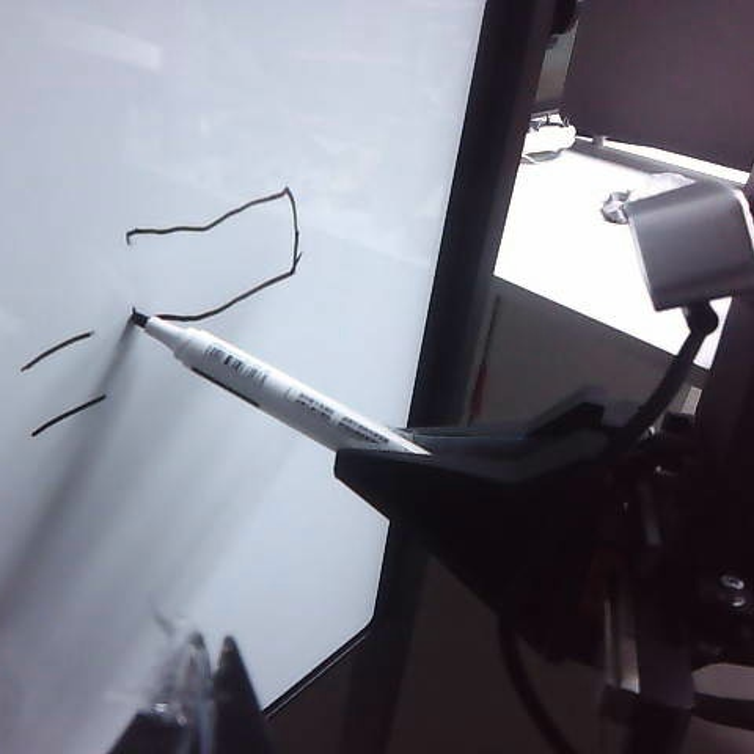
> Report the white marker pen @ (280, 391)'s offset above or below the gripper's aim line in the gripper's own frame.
Down: 0.042 m.
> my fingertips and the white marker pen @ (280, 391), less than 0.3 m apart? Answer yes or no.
Yes.
